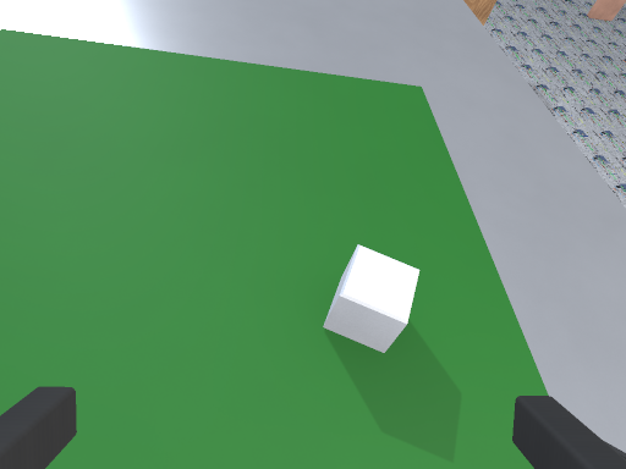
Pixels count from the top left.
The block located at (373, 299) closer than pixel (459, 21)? yep
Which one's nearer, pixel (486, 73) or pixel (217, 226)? pixel (217, 226)
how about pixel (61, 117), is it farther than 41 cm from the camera nope
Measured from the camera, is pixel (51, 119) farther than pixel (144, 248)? yep
